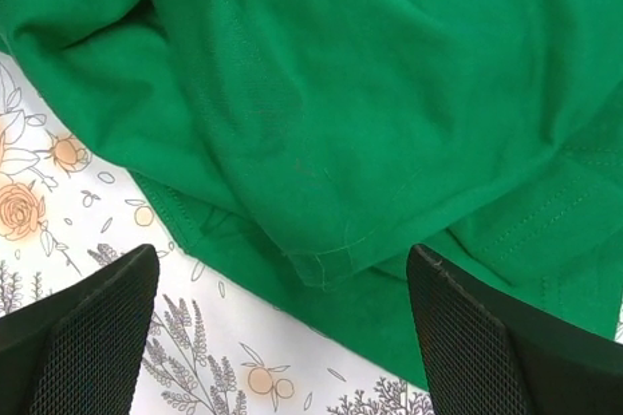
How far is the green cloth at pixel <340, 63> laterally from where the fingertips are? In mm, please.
right by 23 mm

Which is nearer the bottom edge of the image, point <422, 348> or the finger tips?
point <422, 348>

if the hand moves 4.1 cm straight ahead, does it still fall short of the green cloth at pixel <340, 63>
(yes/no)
yes

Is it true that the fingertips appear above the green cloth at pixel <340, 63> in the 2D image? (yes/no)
no

